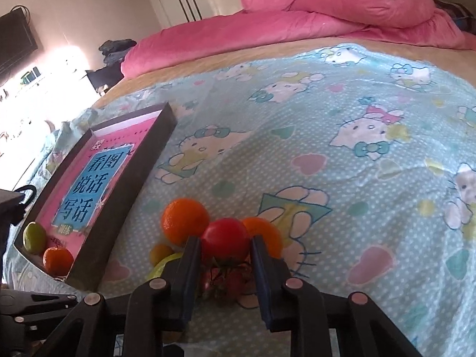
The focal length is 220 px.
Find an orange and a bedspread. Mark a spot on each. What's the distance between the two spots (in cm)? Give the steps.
Orange: pixel (184, 218), depth ≈ 17.3 cm
Bedspread: pixel (379, 163), depth ≈ 17.6 cm
Gap in the image plane ≈ 18.8 cm
Depth gap = 17.6 - 17.3 = 0.3 cm
Distance = √(gap in the image plane² + depth gap²) = √(18.8² + 0.3²) = 18.8 cm
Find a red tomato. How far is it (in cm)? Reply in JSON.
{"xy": [226, 239], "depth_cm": 11.4}
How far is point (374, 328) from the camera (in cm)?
5.0
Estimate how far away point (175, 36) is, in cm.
70.1
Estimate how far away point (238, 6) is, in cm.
191.7
